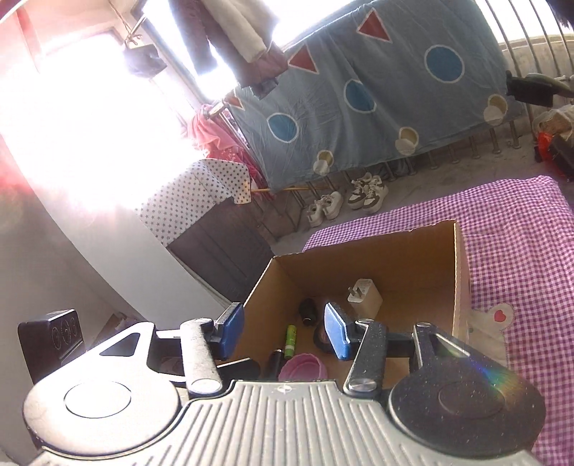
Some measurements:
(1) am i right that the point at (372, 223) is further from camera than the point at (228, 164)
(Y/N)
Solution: N
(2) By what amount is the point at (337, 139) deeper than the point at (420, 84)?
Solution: 43.3 centimeters
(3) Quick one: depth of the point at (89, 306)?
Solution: 116.5 centimeters
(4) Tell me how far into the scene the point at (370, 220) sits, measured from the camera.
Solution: 57.7 centimeters
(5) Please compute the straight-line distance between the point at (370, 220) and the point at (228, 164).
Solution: 100.7 centimeters
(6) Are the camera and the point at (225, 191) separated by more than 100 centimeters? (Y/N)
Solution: Y
